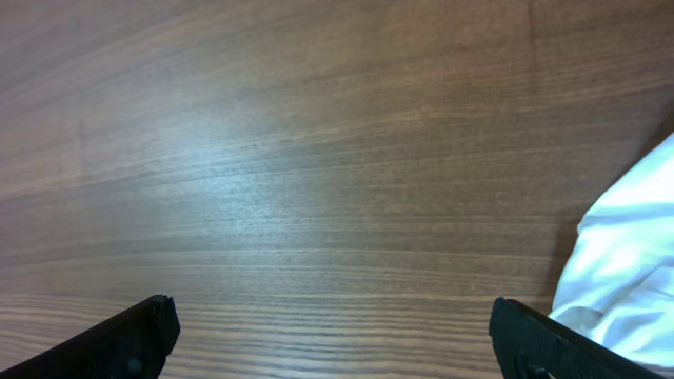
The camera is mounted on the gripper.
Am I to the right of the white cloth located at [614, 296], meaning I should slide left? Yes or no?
No
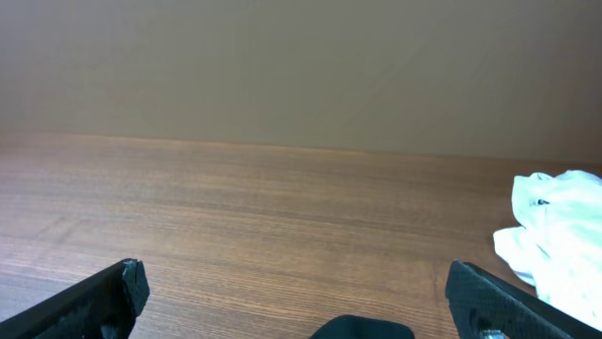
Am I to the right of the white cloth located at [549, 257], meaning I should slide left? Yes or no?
No
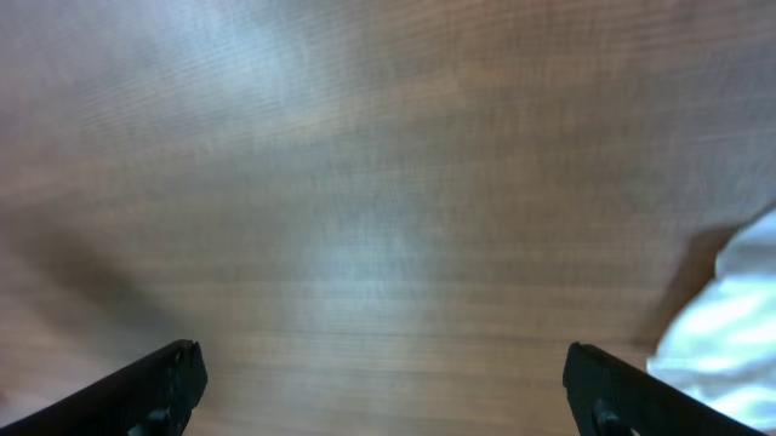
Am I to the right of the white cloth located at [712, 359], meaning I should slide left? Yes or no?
No
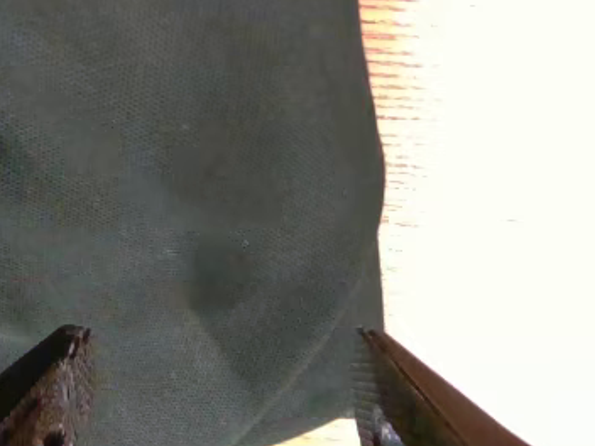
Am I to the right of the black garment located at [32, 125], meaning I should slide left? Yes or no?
Yes
